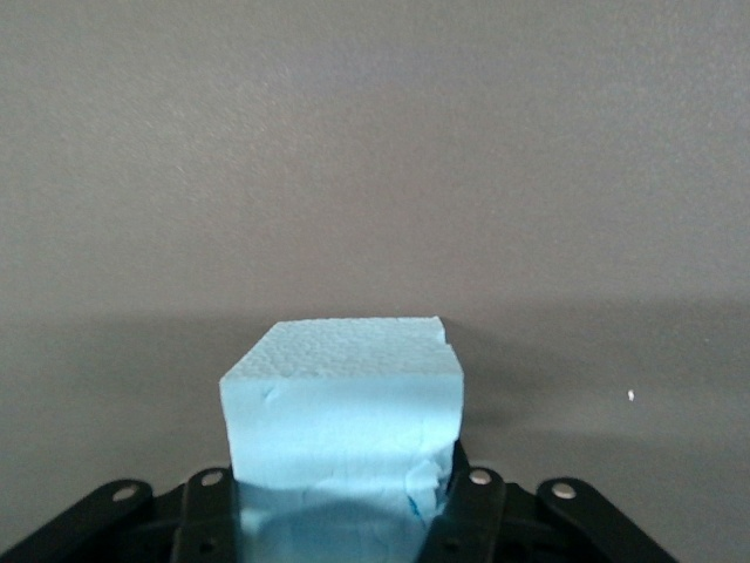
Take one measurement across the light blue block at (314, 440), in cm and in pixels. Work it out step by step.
True size ≈ 5.7 cm
Opposite edges: (229, 440), (455, 440)
Size in pixels = 455 - 229 = 226 px
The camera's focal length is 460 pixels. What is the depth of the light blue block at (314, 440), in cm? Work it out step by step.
Depth = focal length * true size / size in pixels = 460 * 5.7 / 226 = 11.6 cm
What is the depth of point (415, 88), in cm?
15.9
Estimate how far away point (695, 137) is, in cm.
15.1
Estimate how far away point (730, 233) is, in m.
0.15
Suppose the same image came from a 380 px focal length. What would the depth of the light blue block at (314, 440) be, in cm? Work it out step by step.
Depth = focal length * true size / size in pixels = 380 * 5.7 / 226 = 9.6 cm
